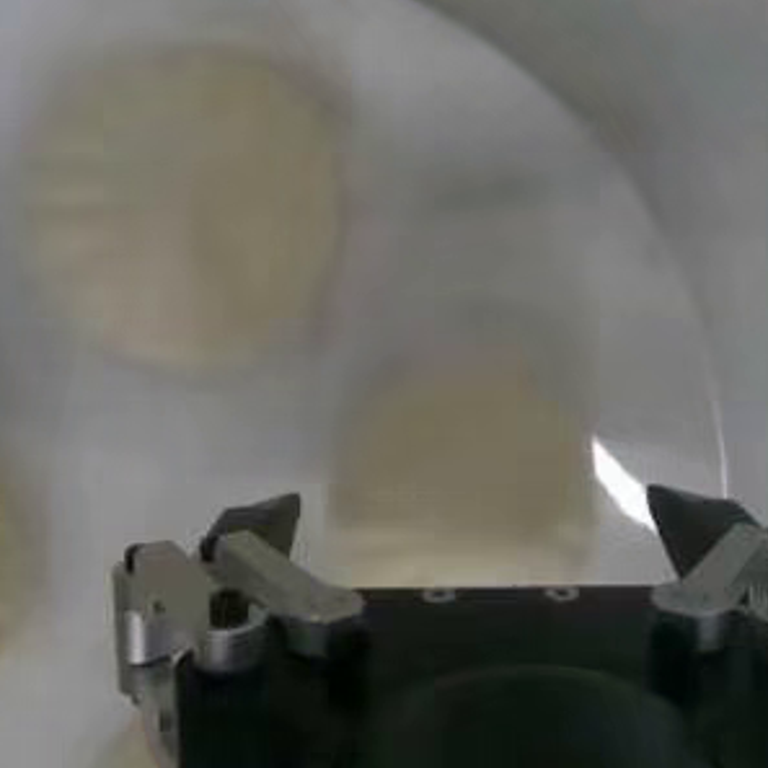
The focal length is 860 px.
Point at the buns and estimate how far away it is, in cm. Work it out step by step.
Location: (177, 197)
Endpoints: (182, 53), (182, 368)
Size in pixels = 368 - 53 = 315 px
Real size ≈ 8.4 cm
Depth = focal length · real size / size in pixels = 860 · 8.4 / 315 = 22.9 cm
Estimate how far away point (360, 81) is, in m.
0.235
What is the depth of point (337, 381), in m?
0.247
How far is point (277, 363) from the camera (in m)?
0.242
